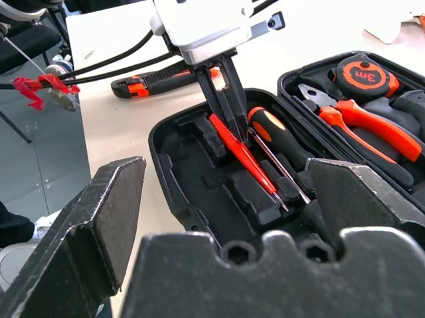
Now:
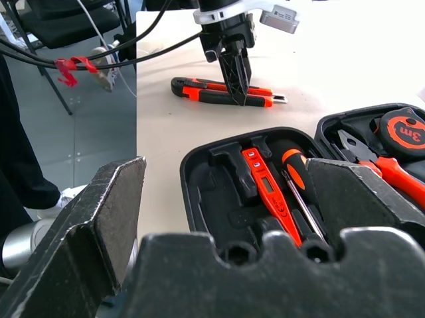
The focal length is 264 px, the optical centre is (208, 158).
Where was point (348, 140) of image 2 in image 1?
[308, 91]
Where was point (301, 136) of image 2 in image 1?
[263, 94]
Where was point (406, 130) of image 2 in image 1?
[361, 73]
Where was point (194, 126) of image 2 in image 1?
[156, 106]
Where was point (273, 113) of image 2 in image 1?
hidden
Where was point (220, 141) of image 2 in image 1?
[183, 110]
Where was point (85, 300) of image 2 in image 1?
on the gripper
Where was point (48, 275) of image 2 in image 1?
on the gripper
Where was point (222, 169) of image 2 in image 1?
[190, 138]
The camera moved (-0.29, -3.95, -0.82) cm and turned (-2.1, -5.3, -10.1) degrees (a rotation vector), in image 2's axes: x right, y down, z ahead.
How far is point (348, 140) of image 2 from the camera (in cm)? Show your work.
Match in image 1: (308, 91)
Lens distortion: small
Corrected for the turn = (308, 91) rotated by (2.1, 5.3, 10.1) degrees = (350, 99)
Disparity in y = 99 - 140 = -41 px
Pixels from centre = 99 - 158 = -59 px
Depth = (focal length · move down - pixels from centre · move ahead) / disparity = (264 · (-3.95) - (-59) · (-0.82)) / (-41) = (-1042.8 - 48.38) / (-41) = -1091.18 / (-41) = 26.6 cm
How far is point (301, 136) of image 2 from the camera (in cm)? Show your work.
Match in image 1: (263, 94)
Lens distortion: small
Corrected for the turn = (263, 94) rotated by (2.1, 5.3, 10.1) degrees = (301, 95)
Disparity in y = 95 - 136 = -41 px
Pixels from centre = 95 - 158 = -63 px
Depth = (focal length · move down - pixels from centre · move ahead) / disparity = (264 · (-3.95) - (-63) · (-0.82)) / (-41) = (-1042.8 - 51.66) / (-41) = -1094.46 / (-41) = 26.7 cm
